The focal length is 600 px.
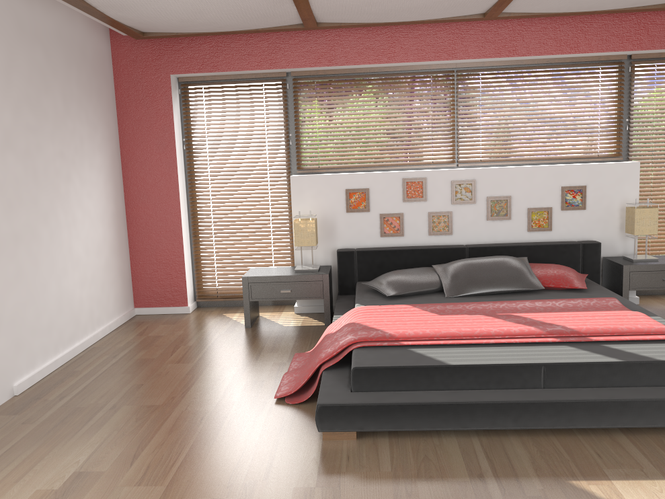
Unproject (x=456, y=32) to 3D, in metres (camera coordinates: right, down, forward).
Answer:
(1.02, -1.80, 4.93)

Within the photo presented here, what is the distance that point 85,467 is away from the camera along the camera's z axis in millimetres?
2669

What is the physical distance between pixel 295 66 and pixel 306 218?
1.28 m

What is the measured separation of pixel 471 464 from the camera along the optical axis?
8.40 ft

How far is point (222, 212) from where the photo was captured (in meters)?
5.45

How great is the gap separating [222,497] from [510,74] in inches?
165

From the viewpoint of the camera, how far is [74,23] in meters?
4.46

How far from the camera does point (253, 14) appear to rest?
4.11 meters

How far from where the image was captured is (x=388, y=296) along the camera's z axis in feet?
14.3

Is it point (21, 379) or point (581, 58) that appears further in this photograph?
point (581, 58)

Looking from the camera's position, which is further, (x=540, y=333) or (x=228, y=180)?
(x=228, y=180)

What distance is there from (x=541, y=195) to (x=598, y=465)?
2.90m

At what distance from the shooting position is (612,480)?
7.85ft

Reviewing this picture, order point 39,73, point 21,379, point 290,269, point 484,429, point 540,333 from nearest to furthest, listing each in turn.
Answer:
point 484,429, point 540,333, point 21,379, point 39,73, point 290,269

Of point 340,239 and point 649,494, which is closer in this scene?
point 649,494

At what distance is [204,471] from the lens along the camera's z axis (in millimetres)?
2586

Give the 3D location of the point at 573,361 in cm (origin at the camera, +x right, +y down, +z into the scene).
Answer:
(116, 54, 287)

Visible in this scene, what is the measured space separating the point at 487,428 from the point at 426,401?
0.99ft

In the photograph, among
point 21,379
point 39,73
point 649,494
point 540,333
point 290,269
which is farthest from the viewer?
point 290,269

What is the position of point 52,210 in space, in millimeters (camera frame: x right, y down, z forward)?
(-1909, -264, 4062)

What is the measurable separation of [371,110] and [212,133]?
1.44 m

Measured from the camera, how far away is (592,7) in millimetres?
4368

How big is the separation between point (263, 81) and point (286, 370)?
2.72 meters
